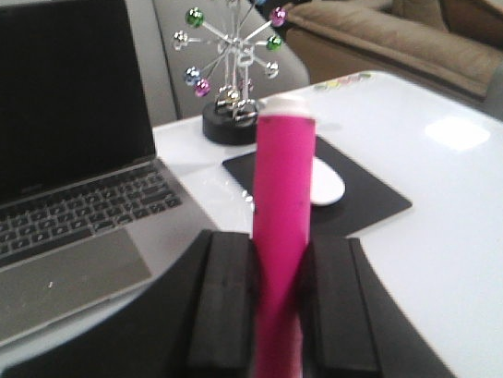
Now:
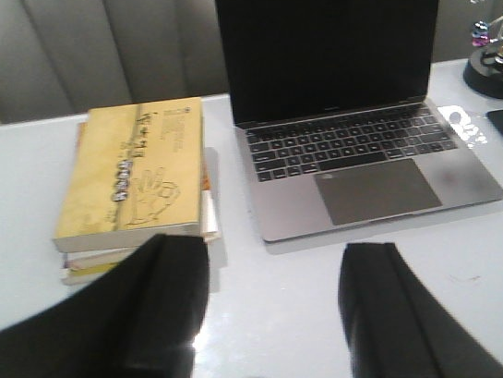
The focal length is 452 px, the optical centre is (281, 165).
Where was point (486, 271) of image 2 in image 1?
hidden
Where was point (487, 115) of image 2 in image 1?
[223, 164]
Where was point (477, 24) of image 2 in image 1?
[188, 71]
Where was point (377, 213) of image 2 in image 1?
[62, 310]
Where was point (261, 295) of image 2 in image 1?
out of view
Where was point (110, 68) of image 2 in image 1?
out of view
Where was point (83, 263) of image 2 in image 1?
out of view
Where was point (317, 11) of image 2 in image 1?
out of view
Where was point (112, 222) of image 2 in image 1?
out of view
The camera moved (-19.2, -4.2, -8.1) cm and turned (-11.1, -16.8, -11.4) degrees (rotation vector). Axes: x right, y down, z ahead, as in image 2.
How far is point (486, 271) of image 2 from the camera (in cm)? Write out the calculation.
Match in image 1: hidden, so can't triangulate
Estimated depth ~ 48.6 cm
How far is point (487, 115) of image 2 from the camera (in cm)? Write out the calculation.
Match in image 1: (223, 164)
Lens distortion: small
With the camera's turn undone = (223, 164) rotated by (11.1, 16.8, 11.4) degrees = (367, 77)
Disparity in x = 367 - 487 = -120 px
Pixels from centre = 367 - 281 = 86 px
Depth = (focal length * move right - pixels from centre * move ahead) / disparity = (452 * (-19.2) - 86 * (-8.1)) / (-120) = (-8678.4 - (-696.6)) / (-120) = -7981.8 / (-120) = 66.5 cm
